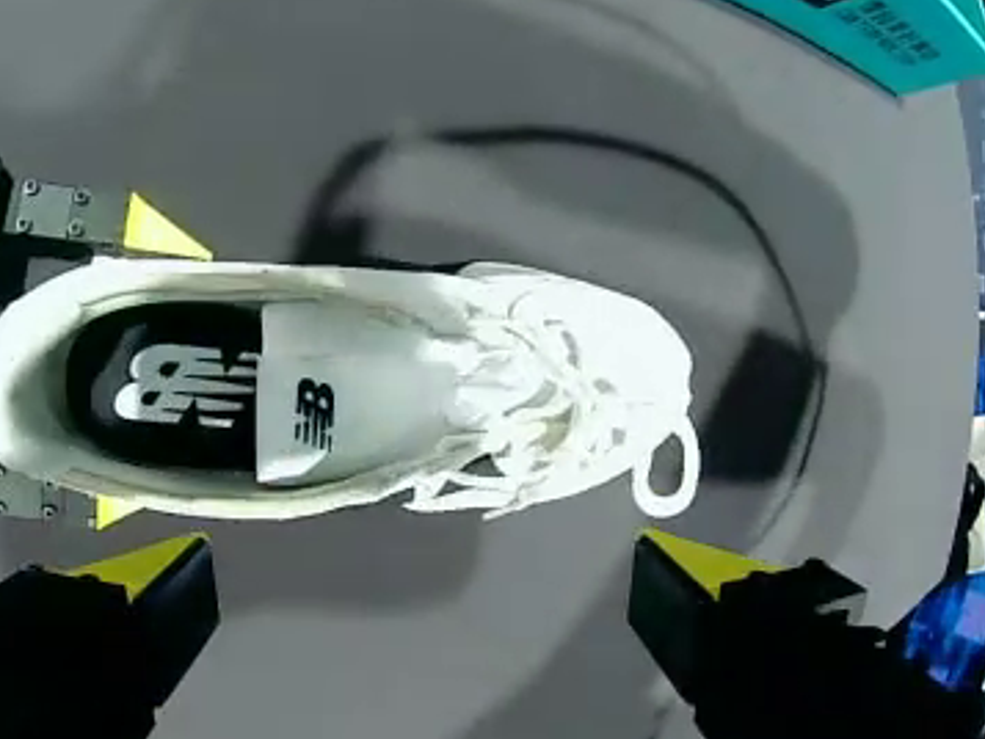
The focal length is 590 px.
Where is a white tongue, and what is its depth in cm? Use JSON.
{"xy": [360, 387], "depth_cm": 16.8}
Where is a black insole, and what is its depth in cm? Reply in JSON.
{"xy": [164, 376], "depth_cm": 19.5}
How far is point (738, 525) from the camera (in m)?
0.348
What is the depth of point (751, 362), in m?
0.344
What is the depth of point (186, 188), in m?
0.234
